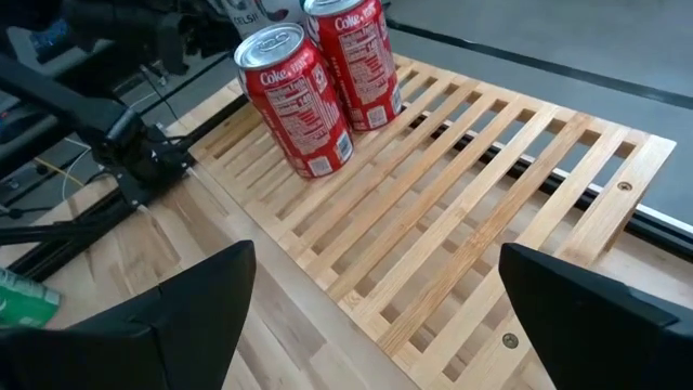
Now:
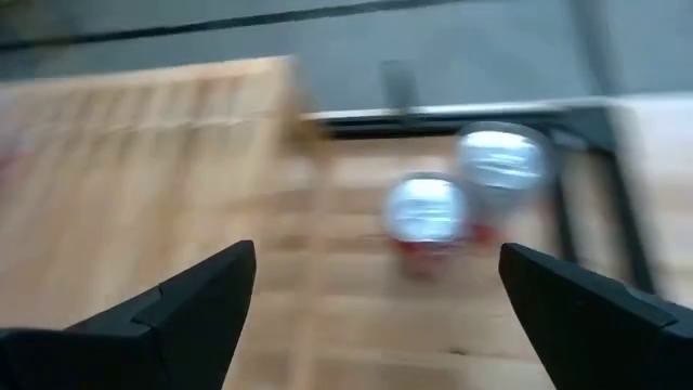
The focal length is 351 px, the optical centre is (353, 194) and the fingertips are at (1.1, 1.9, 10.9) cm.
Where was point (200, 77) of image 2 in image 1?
[588, 127]
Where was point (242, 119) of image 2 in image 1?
[608, 187]
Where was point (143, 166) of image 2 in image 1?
[485, 188]
